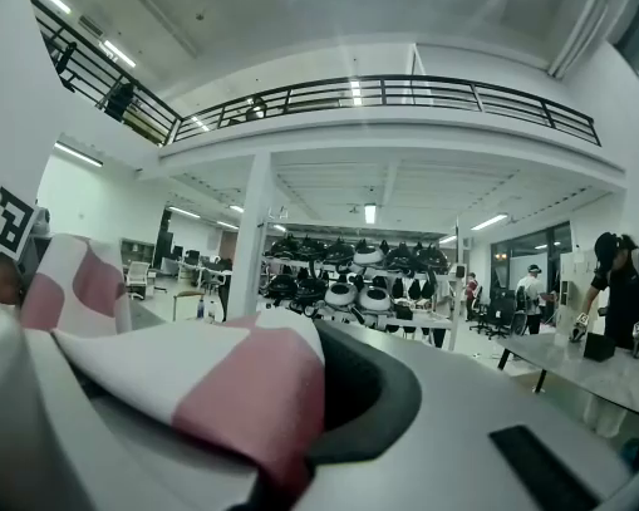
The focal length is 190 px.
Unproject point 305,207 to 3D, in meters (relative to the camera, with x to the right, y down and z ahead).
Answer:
(-0.338, -1.163, 4.538)

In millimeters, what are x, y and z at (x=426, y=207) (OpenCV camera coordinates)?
(2314, -972, 3723)

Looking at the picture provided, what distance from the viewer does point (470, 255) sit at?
5.90 meters

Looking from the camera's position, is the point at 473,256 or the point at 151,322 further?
the point at 473,256

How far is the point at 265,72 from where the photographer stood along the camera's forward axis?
378.9 cm

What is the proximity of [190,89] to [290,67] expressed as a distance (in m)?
2.74

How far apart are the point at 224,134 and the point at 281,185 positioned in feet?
4.77

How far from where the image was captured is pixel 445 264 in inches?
62.09

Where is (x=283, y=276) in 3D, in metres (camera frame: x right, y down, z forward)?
(-0.399, 0.240, 2.091)

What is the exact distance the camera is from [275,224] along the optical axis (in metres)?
2.00

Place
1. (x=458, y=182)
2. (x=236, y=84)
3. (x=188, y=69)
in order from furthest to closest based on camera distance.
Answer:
(x=236, y=84) > (x=188, y=69) > (x=458, y=182)

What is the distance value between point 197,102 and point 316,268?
24.796 ft

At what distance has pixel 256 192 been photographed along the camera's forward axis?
75.45 inches

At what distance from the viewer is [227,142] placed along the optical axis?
2110 mm

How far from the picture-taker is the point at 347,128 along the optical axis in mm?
1715

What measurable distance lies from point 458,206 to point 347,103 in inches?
119.00

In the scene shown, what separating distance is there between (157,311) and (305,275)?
3.18 m

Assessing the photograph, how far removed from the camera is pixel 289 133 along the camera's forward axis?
1881 mm

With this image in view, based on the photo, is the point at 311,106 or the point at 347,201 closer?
the point at 311,106

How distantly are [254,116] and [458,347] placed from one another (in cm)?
570.1

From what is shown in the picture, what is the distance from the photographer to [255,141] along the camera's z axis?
199.3 cm

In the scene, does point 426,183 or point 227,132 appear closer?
point 227,132

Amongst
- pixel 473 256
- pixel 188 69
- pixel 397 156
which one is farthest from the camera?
pixel 473 256
